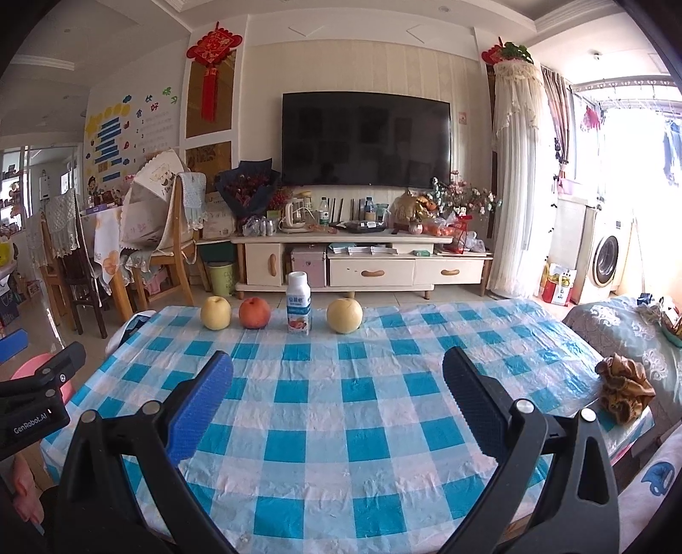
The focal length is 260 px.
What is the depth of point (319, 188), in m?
1.76
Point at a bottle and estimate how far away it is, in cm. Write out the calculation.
Pixel: (299, 304)
Edges: (298, 271), (298, 332)
Size in the image = 332 - 271 = 61 px
True size ≈ 13.4 cm
Distance from the camera = focal length × true size / size in the image = 260 × 13.4 / 61 = 57.1 cm
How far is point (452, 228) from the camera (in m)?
1.64
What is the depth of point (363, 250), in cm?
166.4
